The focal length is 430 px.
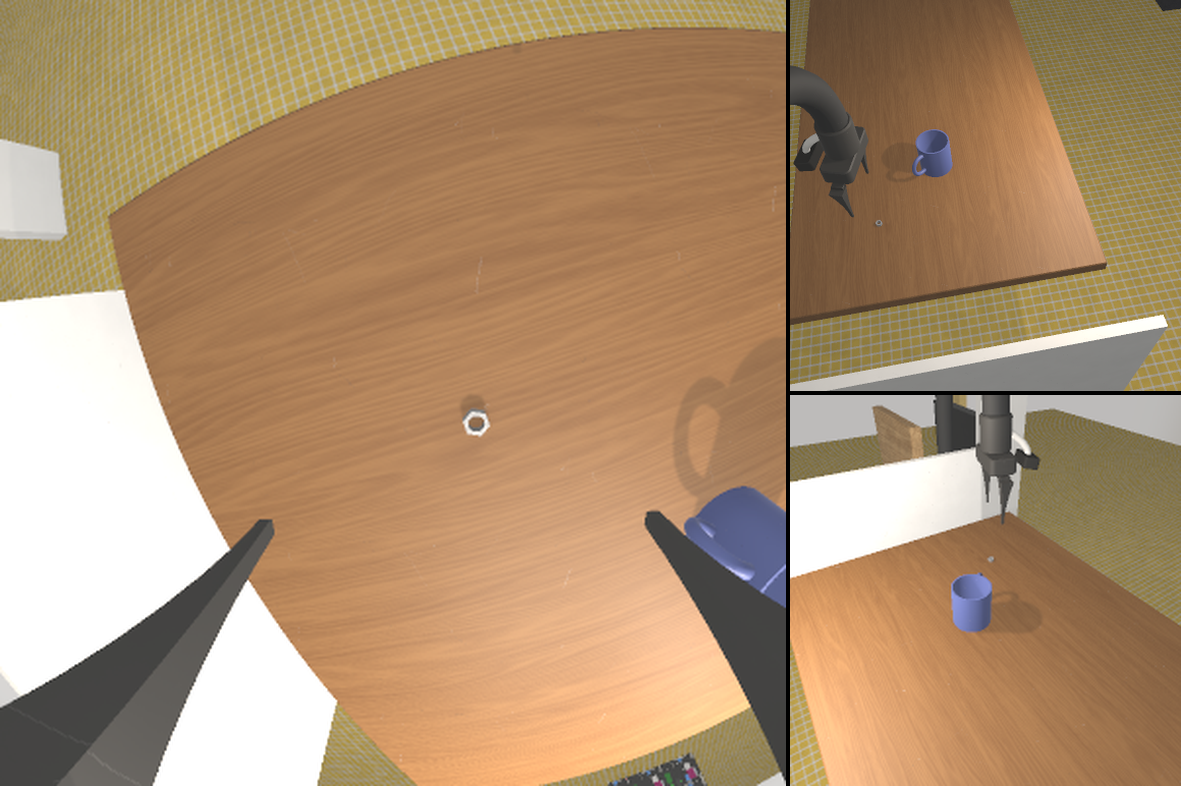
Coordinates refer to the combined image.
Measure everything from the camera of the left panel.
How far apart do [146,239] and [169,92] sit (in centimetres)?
124.0

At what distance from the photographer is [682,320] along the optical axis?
0.204 metres

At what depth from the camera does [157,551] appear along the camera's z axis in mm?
413

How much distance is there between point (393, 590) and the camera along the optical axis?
273 mm

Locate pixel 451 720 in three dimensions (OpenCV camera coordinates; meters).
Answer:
(0.039, 0.293, 0.308)

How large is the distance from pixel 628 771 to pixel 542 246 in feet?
9.436

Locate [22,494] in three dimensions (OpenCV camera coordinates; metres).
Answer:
(-0.322, 0.091, 0.272)

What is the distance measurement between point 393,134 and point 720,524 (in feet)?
1.001

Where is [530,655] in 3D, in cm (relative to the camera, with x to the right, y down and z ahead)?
(9.6, 20.3, 27.7)

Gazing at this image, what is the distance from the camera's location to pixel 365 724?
12.71 inches

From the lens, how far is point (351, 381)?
239mm

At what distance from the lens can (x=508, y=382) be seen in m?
0.228

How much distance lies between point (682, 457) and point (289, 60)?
129.0cm

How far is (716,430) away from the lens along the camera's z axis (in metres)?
0.217

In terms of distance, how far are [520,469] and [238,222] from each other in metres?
0.216

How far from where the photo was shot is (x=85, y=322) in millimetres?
396

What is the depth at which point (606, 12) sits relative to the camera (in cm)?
76.6

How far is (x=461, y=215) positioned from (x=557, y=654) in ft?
1.033
